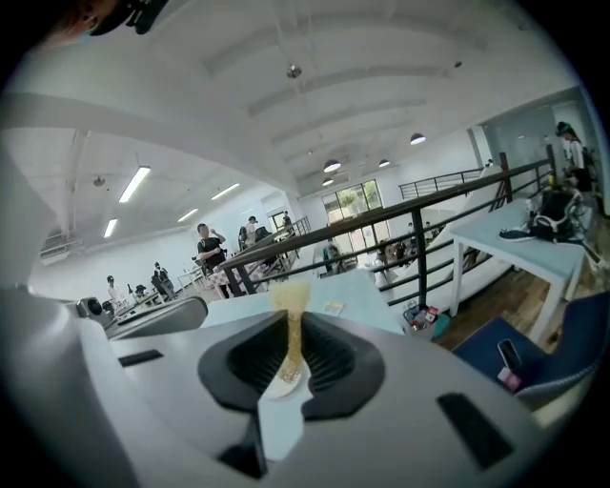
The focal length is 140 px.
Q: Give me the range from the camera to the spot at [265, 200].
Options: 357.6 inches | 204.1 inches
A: 204.1 inches
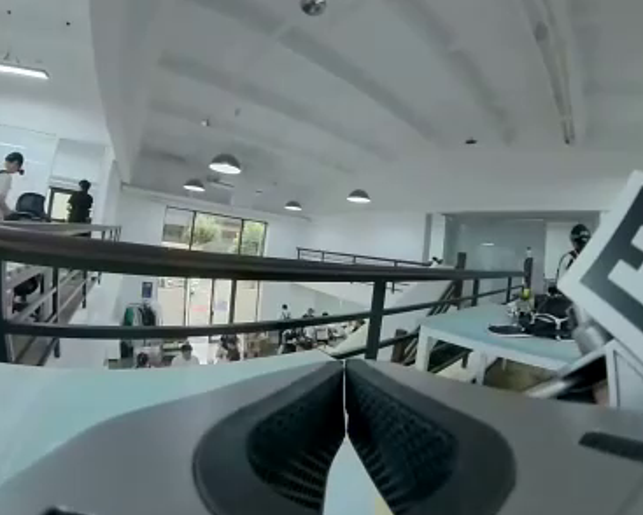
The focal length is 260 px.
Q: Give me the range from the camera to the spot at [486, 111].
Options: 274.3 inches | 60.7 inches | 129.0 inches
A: 129.0 inches
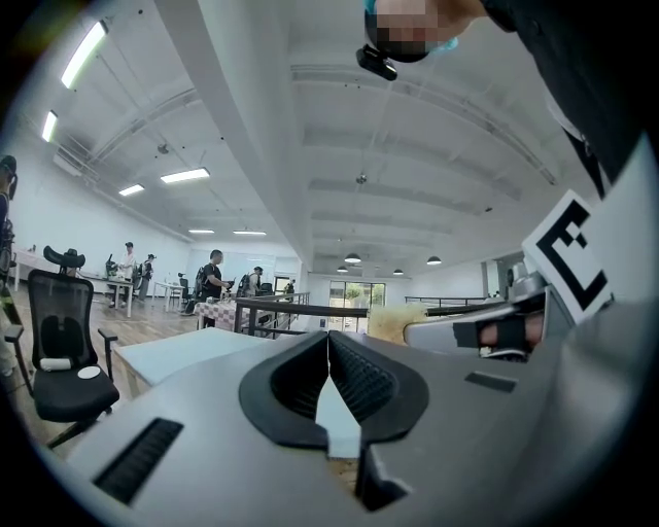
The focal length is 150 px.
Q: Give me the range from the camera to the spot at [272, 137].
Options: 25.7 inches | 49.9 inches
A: 49.9 inches
